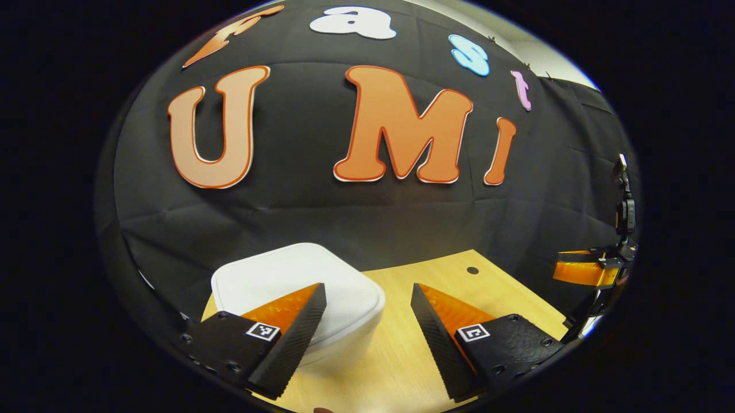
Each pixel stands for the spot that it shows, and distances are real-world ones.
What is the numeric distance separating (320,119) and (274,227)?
292mm

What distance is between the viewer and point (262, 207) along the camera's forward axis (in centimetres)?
36.2

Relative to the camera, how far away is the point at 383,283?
465mm

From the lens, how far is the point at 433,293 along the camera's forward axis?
0.390ft

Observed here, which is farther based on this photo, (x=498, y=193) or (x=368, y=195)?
(x=498, y=193)

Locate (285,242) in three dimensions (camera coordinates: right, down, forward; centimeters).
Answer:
(-20.7, 8.8, 42.6)

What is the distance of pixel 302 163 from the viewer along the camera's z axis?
33.9 centimetres

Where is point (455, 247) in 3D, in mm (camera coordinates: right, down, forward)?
(344, 159, 649)

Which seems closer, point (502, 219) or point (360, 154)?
point (360, 154)

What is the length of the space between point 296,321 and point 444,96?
0.548 meters

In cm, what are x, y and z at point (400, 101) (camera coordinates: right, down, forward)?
(7.2, -27.3, 33.1)

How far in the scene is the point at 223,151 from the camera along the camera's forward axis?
0.267 metres

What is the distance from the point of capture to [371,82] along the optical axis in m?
0.296

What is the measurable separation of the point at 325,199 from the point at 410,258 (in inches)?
14.74

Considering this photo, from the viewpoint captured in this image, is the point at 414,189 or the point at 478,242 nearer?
the point at 414,189

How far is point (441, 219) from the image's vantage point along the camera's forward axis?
0.551 m

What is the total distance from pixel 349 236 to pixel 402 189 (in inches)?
7.59

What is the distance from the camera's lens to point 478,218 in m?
0.618

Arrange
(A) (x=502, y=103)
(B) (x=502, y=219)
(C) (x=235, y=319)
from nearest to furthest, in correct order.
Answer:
(C) (x=235, y=319)
(A) (x=502, y=103)
(B) (x=502, y=219)

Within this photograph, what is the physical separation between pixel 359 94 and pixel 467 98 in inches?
12.99

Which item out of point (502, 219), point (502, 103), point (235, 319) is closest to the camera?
point (235, 319)

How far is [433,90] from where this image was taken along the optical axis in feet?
1.121

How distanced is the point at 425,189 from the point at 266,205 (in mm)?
394
